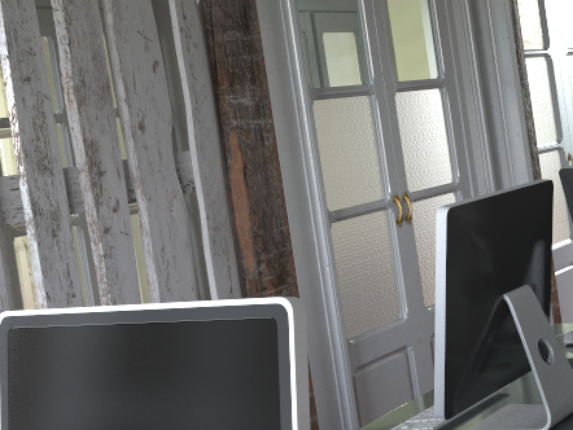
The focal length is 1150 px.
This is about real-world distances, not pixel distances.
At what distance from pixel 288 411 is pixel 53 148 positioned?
71.8 inches

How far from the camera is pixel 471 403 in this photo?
2.29 metres

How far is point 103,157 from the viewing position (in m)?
3.04

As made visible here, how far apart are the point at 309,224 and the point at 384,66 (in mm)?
802

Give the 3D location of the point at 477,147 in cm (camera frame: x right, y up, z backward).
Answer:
(77, 27, -455)

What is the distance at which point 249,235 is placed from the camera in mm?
3412

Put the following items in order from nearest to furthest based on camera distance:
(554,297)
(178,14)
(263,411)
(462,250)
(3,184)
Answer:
(263,411) < (462,250) < (3,184) < (178,14) < (554,297)

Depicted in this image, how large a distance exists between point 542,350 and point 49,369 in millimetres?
1371

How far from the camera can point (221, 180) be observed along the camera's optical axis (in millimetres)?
3386

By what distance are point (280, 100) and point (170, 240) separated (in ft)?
2.06

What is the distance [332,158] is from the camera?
3.85 metres

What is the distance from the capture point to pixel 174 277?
3208mm

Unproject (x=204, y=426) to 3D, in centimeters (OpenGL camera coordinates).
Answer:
(-9, -23, -130)

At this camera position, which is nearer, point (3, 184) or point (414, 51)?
point (3, 184)

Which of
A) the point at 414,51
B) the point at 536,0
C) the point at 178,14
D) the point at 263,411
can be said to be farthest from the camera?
the point at 536,0

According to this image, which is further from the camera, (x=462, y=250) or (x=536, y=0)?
(x=536, y=0)

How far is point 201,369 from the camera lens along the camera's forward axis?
130 cm

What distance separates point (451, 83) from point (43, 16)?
5.68 ft

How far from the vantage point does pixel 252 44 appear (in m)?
3.47

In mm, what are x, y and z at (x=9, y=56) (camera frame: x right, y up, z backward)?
(-660, 383, -2829)

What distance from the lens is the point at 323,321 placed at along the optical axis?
364 centimetres

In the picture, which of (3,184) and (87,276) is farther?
(87,276)

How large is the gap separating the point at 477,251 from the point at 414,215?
2.02 m
